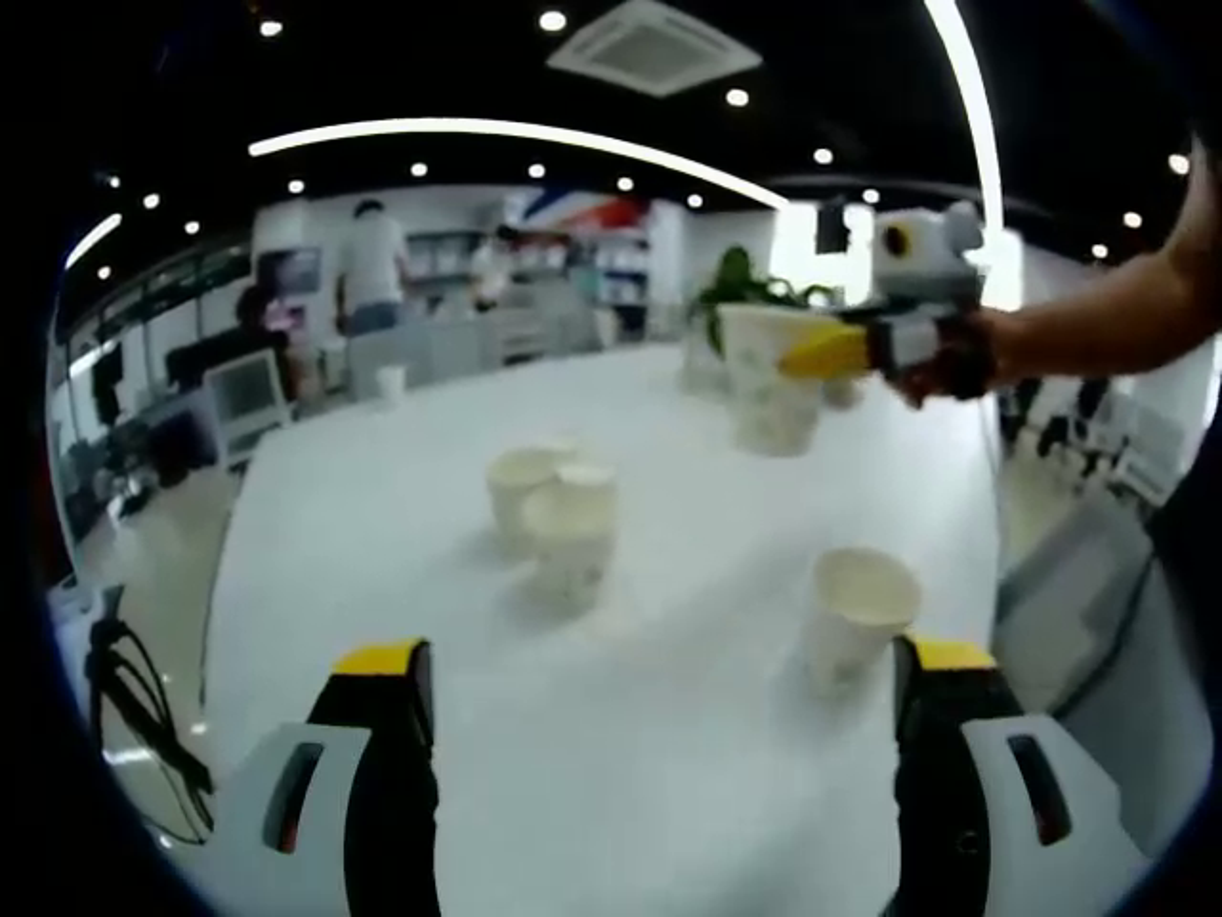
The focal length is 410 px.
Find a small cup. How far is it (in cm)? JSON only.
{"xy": [566, 514], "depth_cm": 30.0}
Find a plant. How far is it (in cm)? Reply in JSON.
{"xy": [736, 285], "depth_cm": 78.0}
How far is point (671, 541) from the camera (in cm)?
40.2
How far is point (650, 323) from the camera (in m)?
5.617
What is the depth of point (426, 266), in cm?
382.8
